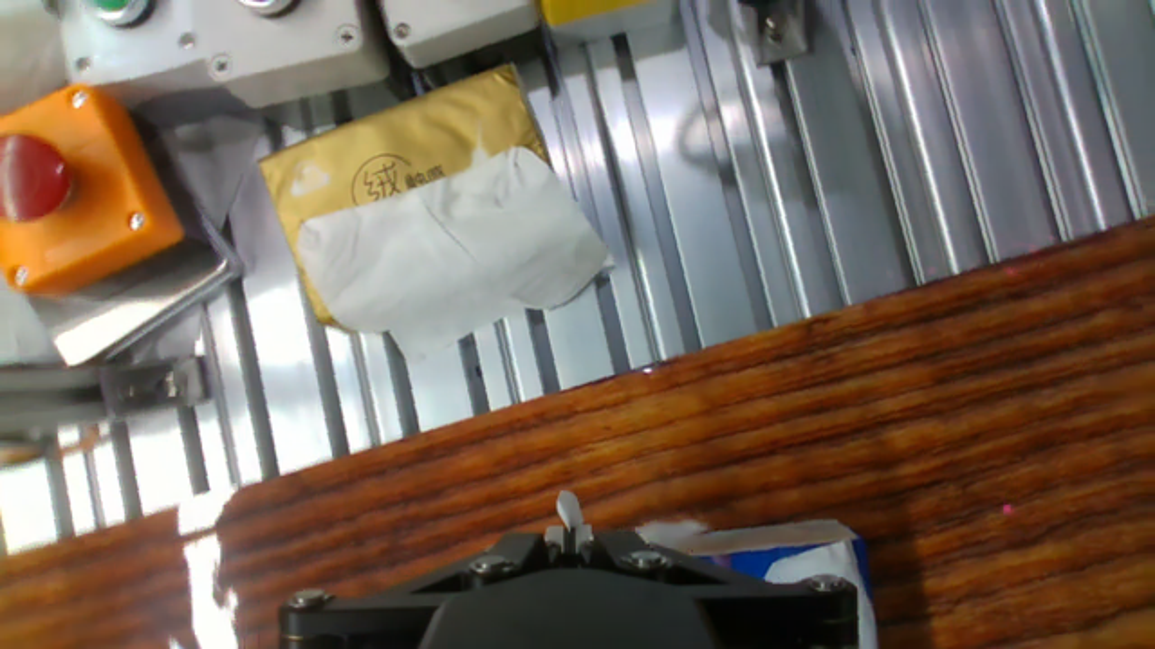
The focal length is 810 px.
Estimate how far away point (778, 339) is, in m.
0.432
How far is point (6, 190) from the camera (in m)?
0.351
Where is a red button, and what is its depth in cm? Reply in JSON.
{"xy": [31, 179], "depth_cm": 35.2}
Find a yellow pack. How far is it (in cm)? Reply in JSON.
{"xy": [390, 154], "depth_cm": 39.0}
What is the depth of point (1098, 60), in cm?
43.2
